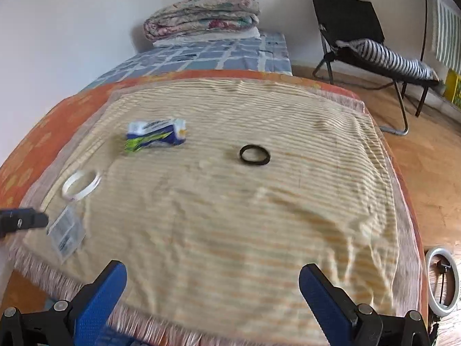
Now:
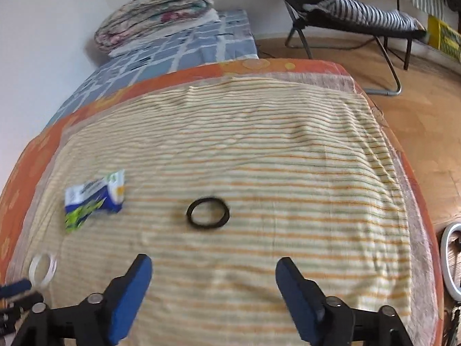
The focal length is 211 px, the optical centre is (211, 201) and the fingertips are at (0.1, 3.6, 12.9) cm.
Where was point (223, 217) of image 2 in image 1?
[265, 159]
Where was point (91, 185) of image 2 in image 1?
[155, 124]
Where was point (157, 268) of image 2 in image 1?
[211, 184]
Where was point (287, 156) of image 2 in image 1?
[311, 136]
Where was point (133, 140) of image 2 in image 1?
[191, 105]
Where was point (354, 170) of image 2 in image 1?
[356, 153]
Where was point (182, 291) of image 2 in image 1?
[231, 199]
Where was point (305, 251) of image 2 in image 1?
[321, 189]
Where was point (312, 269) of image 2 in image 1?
[326, 201]
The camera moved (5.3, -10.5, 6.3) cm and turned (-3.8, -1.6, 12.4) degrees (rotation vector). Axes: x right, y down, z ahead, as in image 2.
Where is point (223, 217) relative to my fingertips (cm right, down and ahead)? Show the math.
Same point in image 1: (265, 159)
Lens distortion: small
Without the rotation = (265, 159) rotated by (3.8, 1.6, -12.4) degrees = (260, 132)
Shift in y = 132 - 217 = -85 px
Pixels from centre = 132 - 201 = -69 px
Depth = (focal length · move down - pixels from centre · move ahead) / shift = (211 · (-10.5) - (-69) · 6.3) / (-85) = (-2215.5 - (-434.7)) / (-85) = -1780.8 / (-85) = 21.0 cm
Right of the camera = (x - centre x) · depth / focal length = (223 - 211) · 21.0 / 211 = 1.2 cm
Down from the camera = (y - centre y) · depth / focal length = (217 - 201) · 21.0 / 211 = 1.6 cm
From the fingertips = (right, down, depth) - fingertips = (1.2, 1.6, 21.0) - (0.1, 3.6, 12.9) = (1.1, -2.0, 8.1) cm
Is that point where the fingertips would close? no
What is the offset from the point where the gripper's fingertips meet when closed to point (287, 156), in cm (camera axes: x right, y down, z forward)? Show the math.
Same point in image 1: (311, 136)
Lens distortion: too large to triangulate
Depth by eye ≈ 22.2 cm
Right of the camera ≈ 8.6 cm
Down from the camera ≈ -5.1 cm
From the fingertips = (right, down, depth) - fingertips = (8.6, -5.1, 22.2) - (0.1, 3.6, 12.9) = (8.5, -8.7, 9.3) cm
Is that point where the fingertips would close? no
